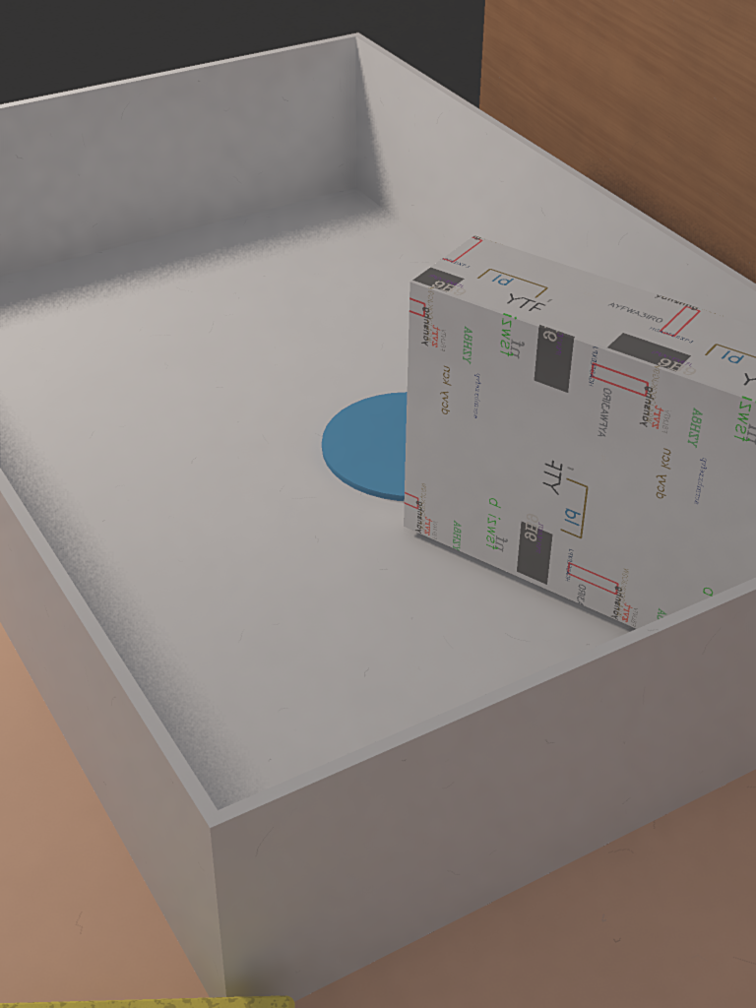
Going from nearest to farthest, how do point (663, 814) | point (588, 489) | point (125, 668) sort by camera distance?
point (125, 668) < point (663, 814) < point (588, 489)

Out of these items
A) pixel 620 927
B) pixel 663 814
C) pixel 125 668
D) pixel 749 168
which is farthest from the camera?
pixel 749 168

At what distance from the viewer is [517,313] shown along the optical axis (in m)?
0.655

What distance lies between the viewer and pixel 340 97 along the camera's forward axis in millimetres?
1050

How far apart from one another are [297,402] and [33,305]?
0.212 metres

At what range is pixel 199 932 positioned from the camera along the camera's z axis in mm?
533

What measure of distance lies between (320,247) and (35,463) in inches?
11.89

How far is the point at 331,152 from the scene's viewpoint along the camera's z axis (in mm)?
1072

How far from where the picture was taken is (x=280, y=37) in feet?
10.618

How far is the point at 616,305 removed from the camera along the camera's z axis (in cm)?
66.1

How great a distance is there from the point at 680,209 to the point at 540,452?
1.416 feet

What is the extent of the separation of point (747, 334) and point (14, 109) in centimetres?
52.3

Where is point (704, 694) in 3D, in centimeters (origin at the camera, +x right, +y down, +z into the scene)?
(13.3, 7.8, 58.7)

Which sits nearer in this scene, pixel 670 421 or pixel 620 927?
pixel 620 927

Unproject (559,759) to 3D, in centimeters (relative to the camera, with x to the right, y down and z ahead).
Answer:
(7.0, 9.9, 55.6)

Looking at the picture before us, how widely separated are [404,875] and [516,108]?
0.844 m

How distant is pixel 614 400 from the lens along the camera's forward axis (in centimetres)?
64.3

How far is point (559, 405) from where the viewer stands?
2.177 ft

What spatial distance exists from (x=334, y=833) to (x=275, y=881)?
0.086ft

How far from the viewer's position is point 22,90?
298.8 cm

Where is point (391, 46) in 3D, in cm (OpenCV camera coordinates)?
(3.0, -101.7, 320.0)

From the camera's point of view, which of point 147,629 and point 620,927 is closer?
point 620,927

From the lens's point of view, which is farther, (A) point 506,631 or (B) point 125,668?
(A) point 506,631
